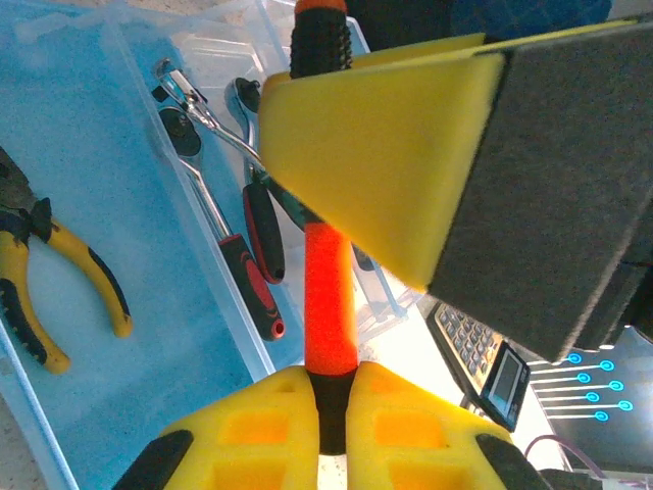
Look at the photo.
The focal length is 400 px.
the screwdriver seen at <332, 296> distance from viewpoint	3.2 inches
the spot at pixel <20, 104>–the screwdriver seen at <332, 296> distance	10.8 inches
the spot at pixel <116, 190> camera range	10.9 inches
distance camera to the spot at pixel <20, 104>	9.8 inches
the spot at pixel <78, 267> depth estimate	9.6 inches
